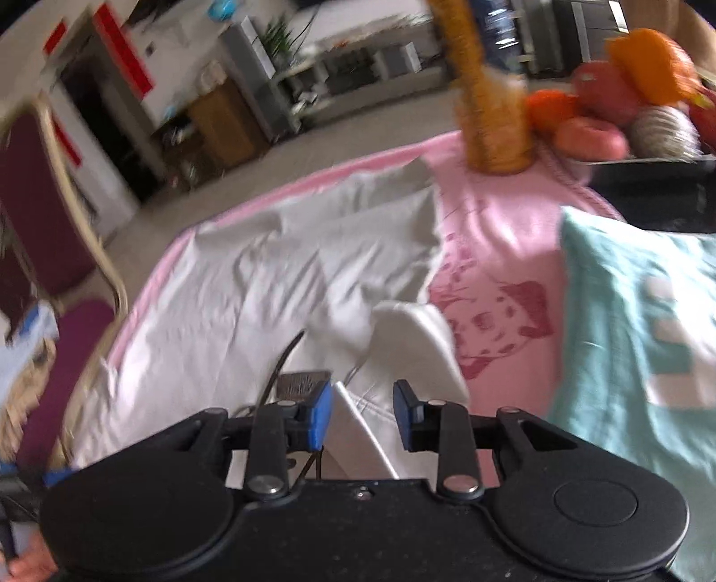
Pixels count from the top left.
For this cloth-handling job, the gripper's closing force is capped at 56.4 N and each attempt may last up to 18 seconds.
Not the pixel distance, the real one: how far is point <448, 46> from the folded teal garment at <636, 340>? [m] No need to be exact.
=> 0.31 metres
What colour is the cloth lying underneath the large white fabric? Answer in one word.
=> Pink
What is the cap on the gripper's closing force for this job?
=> The closing force is capped at 56.4 N.
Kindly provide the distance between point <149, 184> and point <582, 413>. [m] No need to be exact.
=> 4.44 metres
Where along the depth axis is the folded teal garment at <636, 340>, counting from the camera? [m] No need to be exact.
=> 0.14 metres
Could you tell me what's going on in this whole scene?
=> A black gripper is in front of a surface covered with fabrics, with a teal piece bearing a white design on the right. Behind them are a tall amber-coloured container and a dark holder piled with round, colourful items. A chair stands on the left, and the room beyond has shelves, cabinets and a doorway.
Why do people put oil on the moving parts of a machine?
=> Oil reduces friction, so the parts move smoothly and wear out more slowly.
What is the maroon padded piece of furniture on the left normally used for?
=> It is a chair, normally used for sitting on.
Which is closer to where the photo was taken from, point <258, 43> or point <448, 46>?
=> Point <448, 46>
